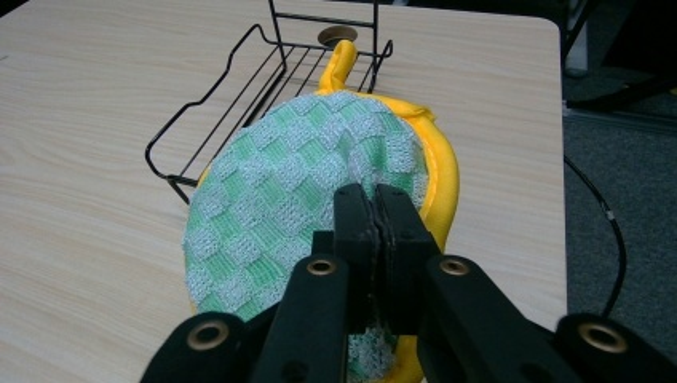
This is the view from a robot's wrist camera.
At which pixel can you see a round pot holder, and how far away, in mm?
column 296, row 198, 121 mm
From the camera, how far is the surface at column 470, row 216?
Approximately 266 mm
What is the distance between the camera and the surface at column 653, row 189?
Approximately 968 mm
